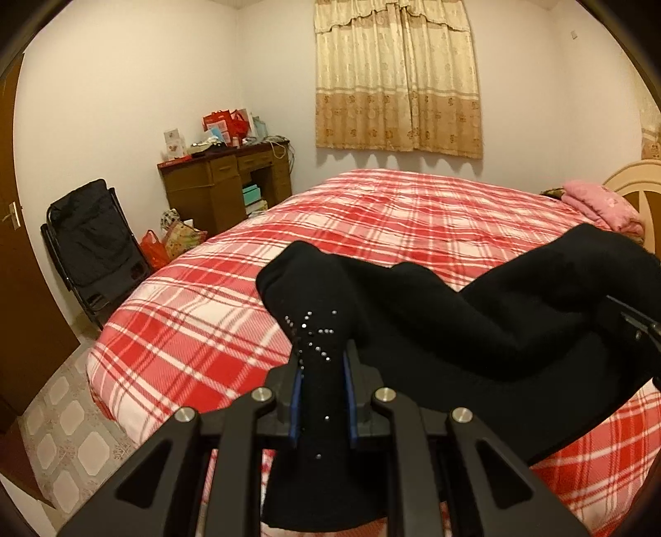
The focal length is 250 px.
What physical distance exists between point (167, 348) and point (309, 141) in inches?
95.63

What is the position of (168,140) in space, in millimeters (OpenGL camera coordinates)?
(-1150, 1055, -1417)

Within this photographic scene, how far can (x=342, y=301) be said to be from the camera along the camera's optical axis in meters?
0.117

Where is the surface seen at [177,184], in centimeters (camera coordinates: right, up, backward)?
(-108.9, 73.4, -157.3)

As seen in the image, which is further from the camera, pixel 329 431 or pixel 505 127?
pixel 505 127

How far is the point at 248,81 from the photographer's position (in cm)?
198.4

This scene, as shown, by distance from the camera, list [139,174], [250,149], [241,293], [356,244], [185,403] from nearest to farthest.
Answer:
[185,403] → [241,293] → [356,244] → [139,174] → [250,149]

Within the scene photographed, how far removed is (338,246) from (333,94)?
2135mm

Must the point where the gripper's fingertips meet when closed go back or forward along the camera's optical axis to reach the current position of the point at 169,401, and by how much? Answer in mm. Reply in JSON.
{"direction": "forward", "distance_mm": 50}

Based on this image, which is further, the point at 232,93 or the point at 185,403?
the point at 232,93

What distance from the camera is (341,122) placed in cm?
194.7

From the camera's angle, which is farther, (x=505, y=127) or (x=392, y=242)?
(x=505, y=127)

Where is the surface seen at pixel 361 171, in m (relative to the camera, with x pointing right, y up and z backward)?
(0.208, 0.594, -1.263)

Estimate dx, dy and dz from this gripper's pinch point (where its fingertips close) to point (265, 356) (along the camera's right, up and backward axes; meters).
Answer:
(-0.055, -0.038, -0.103)

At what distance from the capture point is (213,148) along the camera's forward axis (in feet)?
5.169

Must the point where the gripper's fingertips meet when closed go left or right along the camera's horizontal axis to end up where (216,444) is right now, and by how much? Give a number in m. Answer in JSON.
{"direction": "left", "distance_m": 0.033}

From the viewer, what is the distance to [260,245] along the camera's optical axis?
43.4 cm

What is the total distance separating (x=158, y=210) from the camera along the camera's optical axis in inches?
63.59

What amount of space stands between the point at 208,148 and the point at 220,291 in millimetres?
1745

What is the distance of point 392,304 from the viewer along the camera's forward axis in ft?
0.423

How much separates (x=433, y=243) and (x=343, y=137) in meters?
1.987

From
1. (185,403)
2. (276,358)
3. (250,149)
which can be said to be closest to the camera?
(185,403)

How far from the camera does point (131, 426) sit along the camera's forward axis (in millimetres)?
155

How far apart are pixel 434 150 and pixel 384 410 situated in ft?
7.486

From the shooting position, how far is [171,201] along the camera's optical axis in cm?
167.8

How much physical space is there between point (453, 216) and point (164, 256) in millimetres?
1703

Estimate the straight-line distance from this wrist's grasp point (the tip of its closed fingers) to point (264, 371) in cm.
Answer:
11.5
